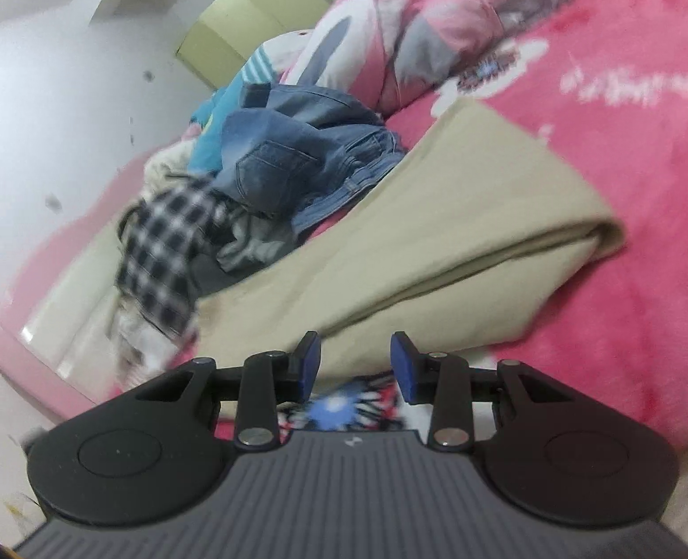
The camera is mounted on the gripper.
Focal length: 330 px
the spot at 504,195 distance to camera = 18.3 centimeters
the spot at 586,493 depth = 3.4 centimeters
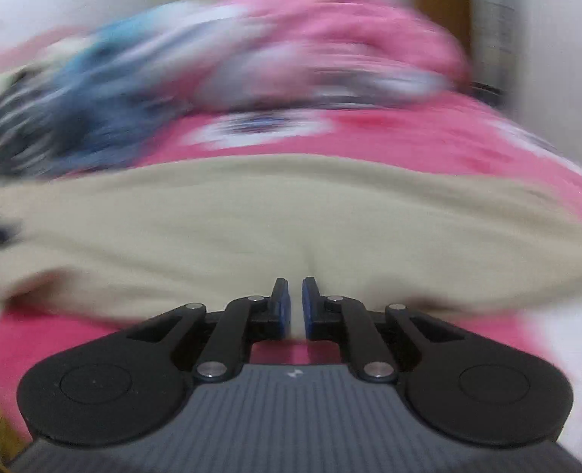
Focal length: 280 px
the spot at 138,118 distance to camera = 42.6 centimeters
the spot at 143,330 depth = 6.9 centimeters
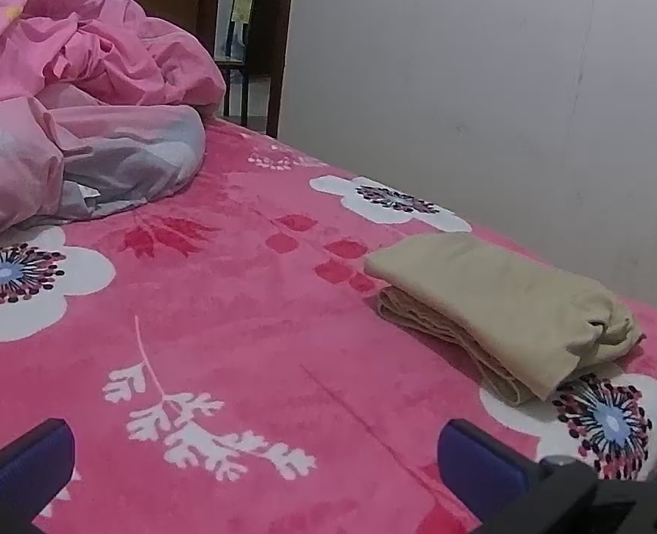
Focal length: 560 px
the spot at 81,389 distance to camera = 39.3 centimeters
the spot at 539,132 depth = 143.9 centimeters
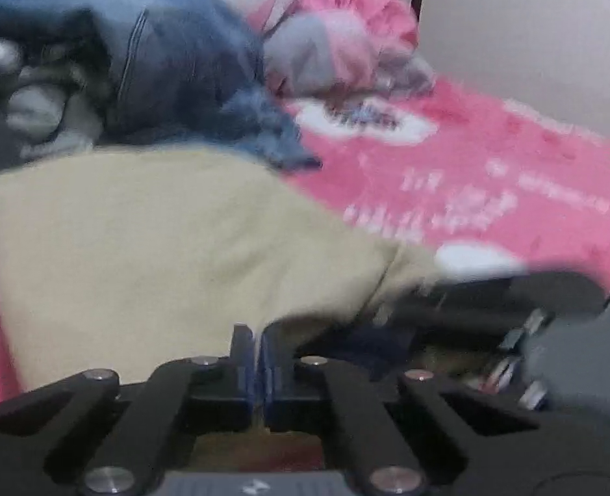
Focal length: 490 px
the spot at 286,143 distance to camera = 52.7 centimeters
the spot at 507,359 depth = 17.0 centimeters
